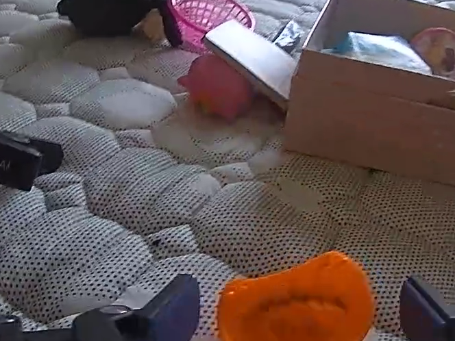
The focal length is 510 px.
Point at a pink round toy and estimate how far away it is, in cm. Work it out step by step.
Location: (218, 93)
Endpoints: (189, 68), (246, 112)
Size in the image = √((246 − 189)² + (112 − 68)²) = 72 px
True size ≈ 5.1 cm
Depth = focal length × true size / size in the image = 510 × 5.1 / 72 = 36.1 cm
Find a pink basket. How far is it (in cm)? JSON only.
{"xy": [209, 10], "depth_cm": 44.6}
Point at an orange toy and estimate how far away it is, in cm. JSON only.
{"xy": [294, 322], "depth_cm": 18.7}
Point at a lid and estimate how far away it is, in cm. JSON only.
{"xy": [253, 62], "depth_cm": 35.6}
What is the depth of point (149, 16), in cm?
43.2
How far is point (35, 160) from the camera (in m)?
0.21
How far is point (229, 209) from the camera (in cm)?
25.8
